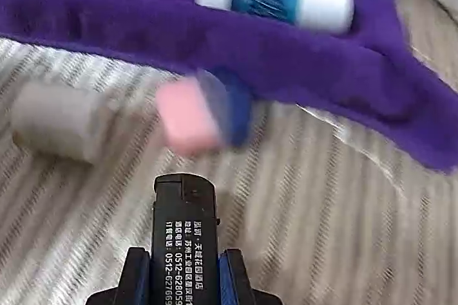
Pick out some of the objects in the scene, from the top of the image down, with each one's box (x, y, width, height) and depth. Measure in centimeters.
- pink and blue eraser: [155, 71, 96, 85], 15.1 cm
- white cylinder: [11, 80, 102, 83], 14.0 cm

